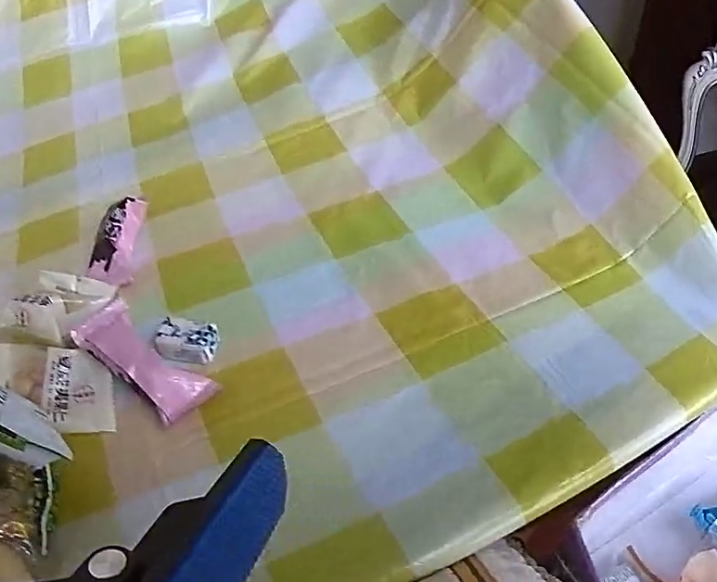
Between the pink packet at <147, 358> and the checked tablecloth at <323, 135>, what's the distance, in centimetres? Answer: ~26.2cm
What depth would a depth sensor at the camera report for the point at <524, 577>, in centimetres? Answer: ~22.4cm
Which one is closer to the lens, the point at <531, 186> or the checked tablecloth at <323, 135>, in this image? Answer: the point at <531, 186>
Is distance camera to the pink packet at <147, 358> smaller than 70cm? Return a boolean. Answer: true
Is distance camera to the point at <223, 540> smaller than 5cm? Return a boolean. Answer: false
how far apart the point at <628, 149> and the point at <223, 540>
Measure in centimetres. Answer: ~36.6cm
